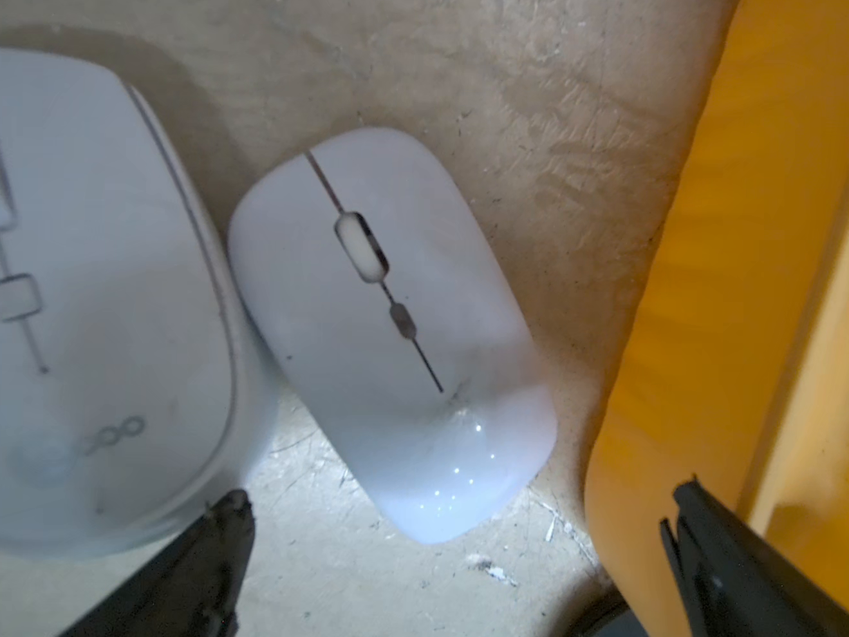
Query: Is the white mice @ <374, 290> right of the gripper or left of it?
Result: left
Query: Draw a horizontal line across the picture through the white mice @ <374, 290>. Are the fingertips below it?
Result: yes
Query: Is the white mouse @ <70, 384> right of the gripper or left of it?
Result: left
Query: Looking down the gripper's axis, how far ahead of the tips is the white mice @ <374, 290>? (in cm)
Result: 2.1 centimeters
